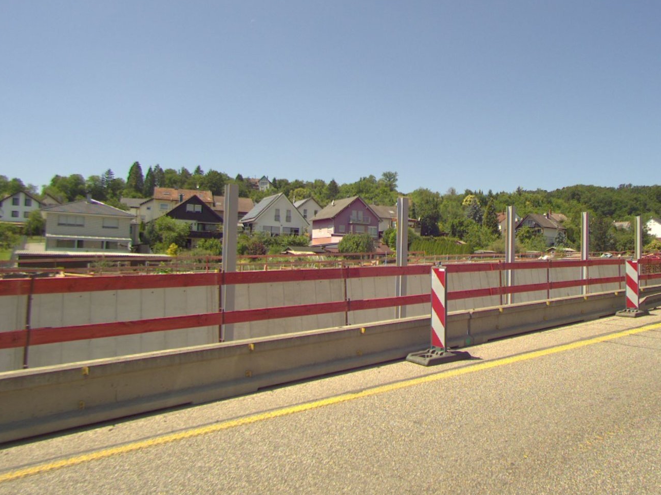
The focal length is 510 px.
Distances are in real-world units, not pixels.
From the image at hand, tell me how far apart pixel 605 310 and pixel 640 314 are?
833 millimetres

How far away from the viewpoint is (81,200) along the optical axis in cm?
7402

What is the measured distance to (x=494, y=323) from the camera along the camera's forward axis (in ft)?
26.2

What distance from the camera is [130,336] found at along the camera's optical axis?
1198 inches

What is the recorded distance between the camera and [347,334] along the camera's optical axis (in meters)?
38.1

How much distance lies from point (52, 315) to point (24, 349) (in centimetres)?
196

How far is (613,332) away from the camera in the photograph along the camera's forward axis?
324 inches

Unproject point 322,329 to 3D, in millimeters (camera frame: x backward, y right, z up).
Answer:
(-37143, -466, -5646)

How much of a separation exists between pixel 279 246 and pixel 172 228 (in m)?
16.6

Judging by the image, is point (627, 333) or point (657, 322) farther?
point (657, 322)

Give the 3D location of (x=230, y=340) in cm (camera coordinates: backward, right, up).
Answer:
(-3331, -623, -569)

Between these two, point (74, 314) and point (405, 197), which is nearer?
point (405, 197)

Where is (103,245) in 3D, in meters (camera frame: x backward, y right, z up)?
(-67.93, -28.42, 0.30)

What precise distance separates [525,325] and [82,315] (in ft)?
88.3

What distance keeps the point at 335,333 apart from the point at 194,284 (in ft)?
105

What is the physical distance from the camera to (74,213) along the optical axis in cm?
6953

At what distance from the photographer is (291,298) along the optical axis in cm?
3631

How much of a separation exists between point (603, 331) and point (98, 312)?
2774 cm

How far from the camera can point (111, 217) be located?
2835 inches

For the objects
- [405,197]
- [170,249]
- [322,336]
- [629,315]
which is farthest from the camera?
[170,249]

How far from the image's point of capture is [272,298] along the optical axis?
117ft

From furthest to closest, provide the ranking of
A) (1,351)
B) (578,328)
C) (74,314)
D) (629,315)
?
1. (74,314)
2. (1,351)
3. (629,315)
4. (578,328)

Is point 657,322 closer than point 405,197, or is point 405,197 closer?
point 657,322
